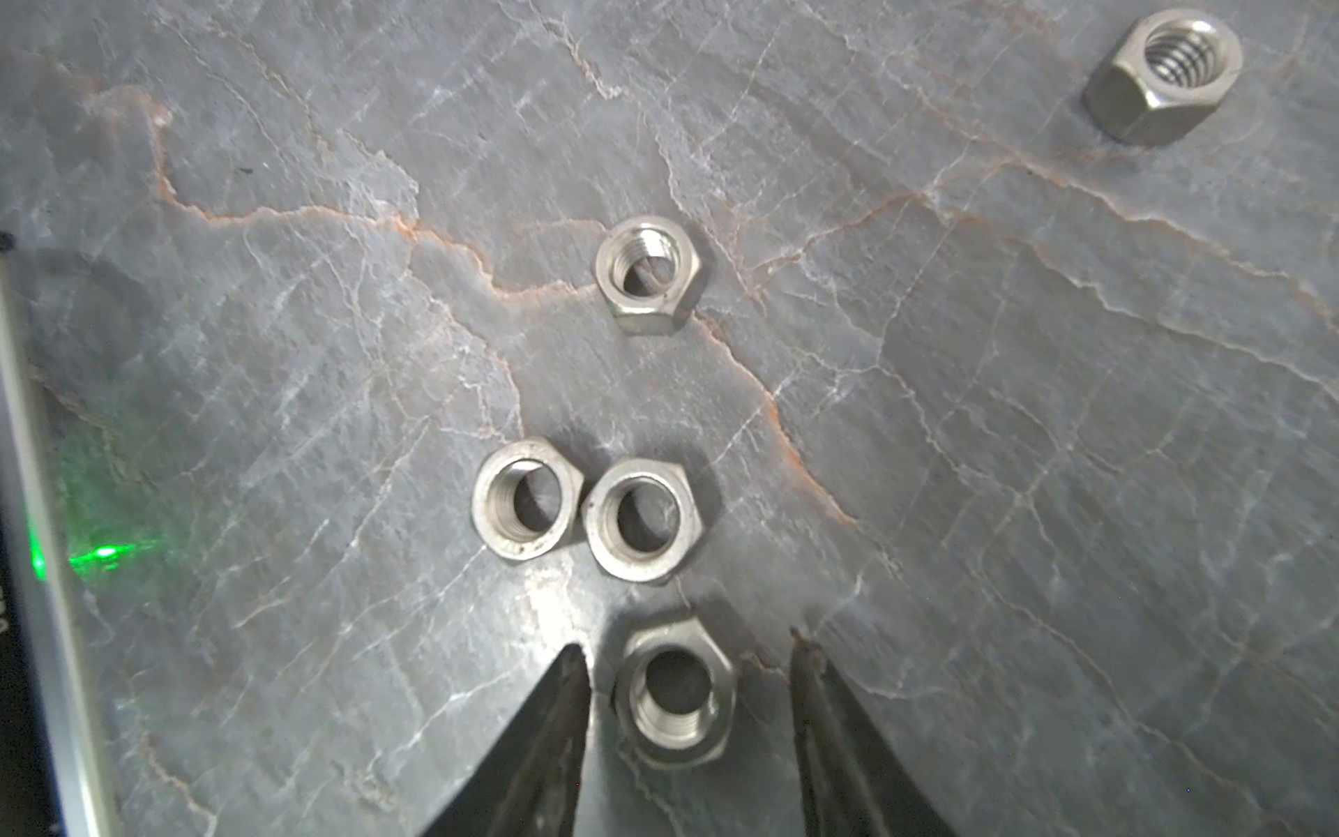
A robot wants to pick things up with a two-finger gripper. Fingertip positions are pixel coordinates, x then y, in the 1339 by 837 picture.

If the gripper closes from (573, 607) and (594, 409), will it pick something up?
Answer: Yes

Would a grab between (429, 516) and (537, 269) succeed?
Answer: No

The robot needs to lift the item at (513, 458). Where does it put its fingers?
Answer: [[465, 484], [738, 522]]

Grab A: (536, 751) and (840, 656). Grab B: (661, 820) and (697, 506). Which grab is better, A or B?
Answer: A

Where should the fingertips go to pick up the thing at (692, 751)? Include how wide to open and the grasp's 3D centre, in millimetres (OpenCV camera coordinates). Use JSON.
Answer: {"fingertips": [[598, 672], [764, 692]], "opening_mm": 35, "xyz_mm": [-2, 55, 100]}

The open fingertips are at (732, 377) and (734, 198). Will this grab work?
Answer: No

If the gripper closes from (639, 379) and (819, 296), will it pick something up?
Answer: No

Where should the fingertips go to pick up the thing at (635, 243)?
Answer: [[566, 323], [740, 248]]

